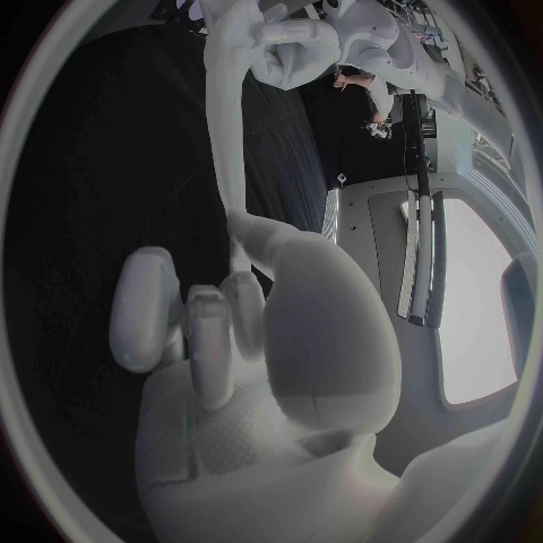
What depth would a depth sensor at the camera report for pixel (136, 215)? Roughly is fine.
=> Close to 334 mm.
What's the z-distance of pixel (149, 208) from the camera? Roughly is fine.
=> The camera is 368 mm from pixel (149, 208).
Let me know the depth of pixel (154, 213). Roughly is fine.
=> Somewhere near 380 mm.
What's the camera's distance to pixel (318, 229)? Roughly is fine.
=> It's roughly 1872 mm from the lens.
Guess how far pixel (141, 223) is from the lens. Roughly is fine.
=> It's about 350 mm away.
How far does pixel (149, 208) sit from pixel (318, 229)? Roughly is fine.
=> My estimate is 1836 mm.
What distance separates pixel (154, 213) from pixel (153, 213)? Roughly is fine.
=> approx 4 mm
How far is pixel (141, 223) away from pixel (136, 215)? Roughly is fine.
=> About 26 mm, straight-line.
